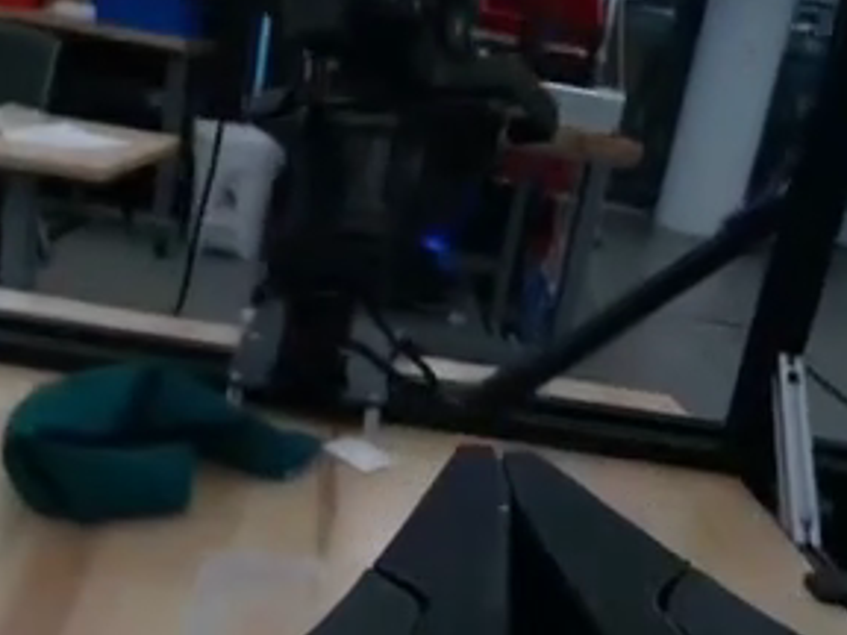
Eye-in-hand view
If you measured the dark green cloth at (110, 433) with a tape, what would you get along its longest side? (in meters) Best guess, 0.177 meters.
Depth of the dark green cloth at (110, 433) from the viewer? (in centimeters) About 57.2 centimeters.
